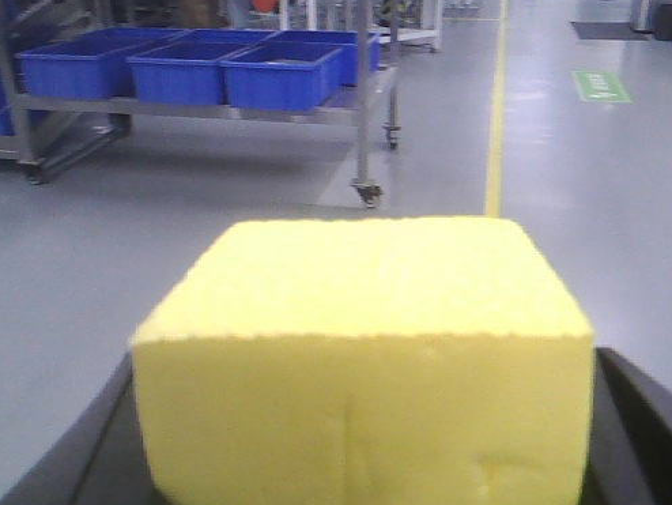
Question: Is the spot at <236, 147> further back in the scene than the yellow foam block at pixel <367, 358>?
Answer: yes

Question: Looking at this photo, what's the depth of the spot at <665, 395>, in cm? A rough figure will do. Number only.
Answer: 11

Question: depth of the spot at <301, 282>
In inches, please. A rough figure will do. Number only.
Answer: 3

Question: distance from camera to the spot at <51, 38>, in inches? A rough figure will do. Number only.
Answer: 117

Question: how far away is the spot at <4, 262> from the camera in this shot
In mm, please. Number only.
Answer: 2280

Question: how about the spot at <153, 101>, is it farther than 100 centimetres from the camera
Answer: yes

